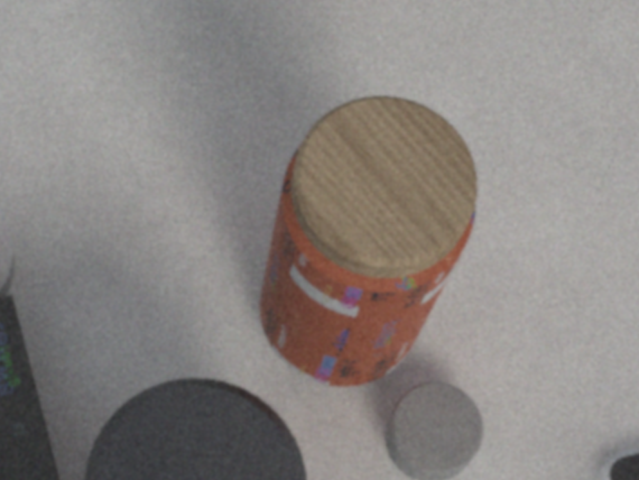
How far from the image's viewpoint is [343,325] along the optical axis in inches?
23.81

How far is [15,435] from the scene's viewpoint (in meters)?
0.640

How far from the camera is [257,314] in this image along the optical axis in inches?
27.38

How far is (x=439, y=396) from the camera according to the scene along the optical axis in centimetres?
66.9

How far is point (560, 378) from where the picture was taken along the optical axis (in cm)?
69.9

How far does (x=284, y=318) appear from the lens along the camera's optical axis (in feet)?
2.096

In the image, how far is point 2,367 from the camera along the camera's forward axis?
2.128 feet

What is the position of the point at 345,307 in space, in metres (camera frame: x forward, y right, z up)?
(0.585, 0.009, -0.023)

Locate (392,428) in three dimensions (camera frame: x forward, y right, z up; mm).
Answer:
(664, 28, -73)

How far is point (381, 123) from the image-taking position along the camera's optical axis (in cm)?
56.3

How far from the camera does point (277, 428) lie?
22.36 inches
